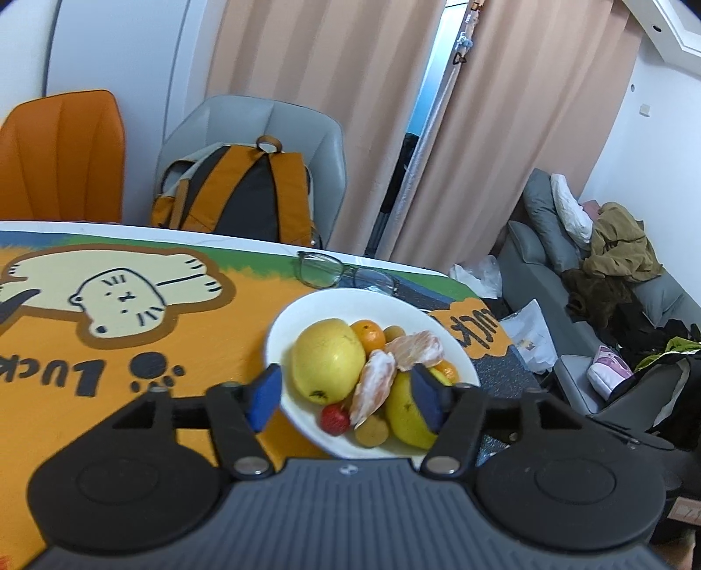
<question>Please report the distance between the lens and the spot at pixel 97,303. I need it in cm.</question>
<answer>27.4 cm</answer>
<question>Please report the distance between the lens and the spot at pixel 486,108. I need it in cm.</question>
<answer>135.5 cm</answer>
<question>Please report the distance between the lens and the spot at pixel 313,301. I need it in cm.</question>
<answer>32.4 cm</answer>
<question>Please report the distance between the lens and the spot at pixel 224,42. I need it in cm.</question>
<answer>98.4 cm</answer>
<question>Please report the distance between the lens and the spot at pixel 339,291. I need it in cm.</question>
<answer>34.5 cm</answer>
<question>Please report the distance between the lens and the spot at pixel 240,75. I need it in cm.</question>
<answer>109.6 cm</answer>
